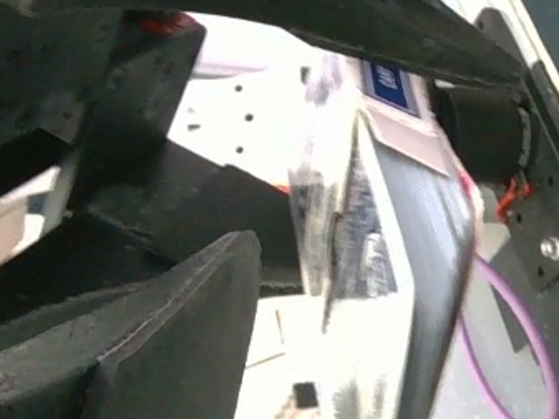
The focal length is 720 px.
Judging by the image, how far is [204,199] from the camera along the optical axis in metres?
0.200

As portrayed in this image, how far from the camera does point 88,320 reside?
0.101m

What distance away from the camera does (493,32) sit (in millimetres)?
485

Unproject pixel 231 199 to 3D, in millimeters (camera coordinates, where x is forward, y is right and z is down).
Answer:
(204, -12, -3)

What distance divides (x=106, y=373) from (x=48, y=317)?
77mm

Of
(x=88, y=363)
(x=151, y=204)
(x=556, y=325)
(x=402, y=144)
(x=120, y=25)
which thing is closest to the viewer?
(x=88, y=363)

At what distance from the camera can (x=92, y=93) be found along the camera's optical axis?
163 mm

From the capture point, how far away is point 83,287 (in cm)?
16.4

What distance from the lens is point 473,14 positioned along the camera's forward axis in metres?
0.526

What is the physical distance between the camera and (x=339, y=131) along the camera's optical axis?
0.473 feet

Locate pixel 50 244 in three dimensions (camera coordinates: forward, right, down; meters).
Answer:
(0.173, -0.050, 0.007)

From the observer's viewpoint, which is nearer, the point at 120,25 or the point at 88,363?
the point at 88,363

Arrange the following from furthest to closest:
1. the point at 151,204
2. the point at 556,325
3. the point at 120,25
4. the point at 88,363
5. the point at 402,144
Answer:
the point at 556,325, the point at 151,204, the point at 120,25, the point at 402,144, the point at 88,363

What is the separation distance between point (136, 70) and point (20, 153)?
3.1 cm

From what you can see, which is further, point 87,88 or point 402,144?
point 87,88

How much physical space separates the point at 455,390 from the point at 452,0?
0.305 metres

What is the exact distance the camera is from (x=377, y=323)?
11.3cm

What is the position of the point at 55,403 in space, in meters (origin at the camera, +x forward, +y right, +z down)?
(0.071, -0.020, 0.017)

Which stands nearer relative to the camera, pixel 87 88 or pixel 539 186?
pixel 87 88

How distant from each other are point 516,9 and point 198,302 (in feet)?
1.403

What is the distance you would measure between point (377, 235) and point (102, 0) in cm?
5.6

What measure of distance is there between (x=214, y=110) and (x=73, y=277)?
9.58 inches

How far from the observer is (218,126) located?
1.304 feet
